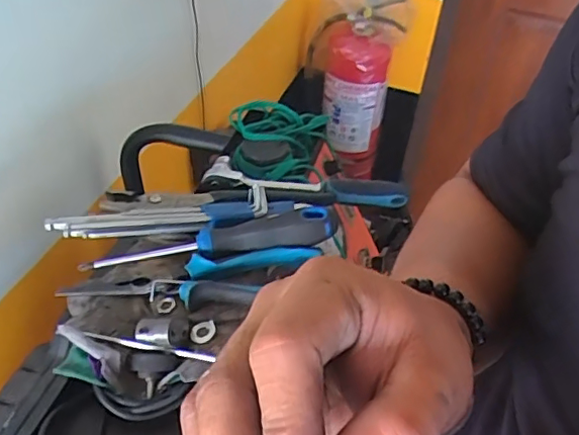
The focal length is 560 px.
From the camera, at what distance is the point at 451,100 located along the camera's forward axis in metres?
1.438

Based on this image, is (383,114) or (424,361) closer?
(424,361)

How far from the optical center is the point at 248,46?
1072mm

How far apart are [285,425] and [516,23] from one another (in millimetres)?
1368

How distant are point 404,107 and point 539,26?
0.356 meters

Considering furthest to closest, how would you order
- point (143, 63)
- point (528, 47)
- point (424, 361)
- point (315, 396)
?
point (528, 47), point (143, 63), point (424, 361), point (315, 396)

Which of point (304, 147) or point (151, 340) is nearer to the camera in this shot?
point (151, 340)

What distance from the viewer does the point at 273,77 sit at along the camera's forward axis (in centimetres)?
127.9

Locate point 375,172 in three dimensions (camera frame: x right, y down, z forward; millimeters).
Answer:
(228, -119, 1495)

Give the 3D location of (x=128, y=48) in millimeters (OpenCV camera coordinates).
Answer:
(-259, -273, 911)

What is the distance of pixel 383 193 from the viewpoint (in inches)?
20.39

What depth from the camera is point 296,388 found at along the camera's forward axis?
164mm

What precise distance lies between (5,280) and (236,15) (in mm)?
629

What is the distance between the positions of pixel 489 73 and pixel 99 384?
1301 millimetres

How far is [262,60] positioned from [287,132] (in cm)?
62.6

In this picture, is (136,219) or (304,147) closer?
(136,219)

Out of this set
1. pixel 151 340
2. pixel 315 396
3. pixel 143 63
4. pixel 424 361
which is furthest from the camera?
pixel 143 63

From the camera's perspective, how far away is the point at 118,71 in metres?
1.000

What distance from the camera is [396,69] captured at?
4.214 feet

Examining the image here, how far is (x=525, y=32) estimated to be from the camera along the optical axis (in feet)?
4.336

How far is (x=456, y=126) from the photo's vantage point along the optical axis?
58.03 inches

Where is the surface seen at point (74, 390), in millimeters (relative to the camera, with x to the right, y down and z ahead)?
(-143, 115, 376)

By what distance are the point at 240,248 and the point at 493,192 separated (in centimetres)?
19.0
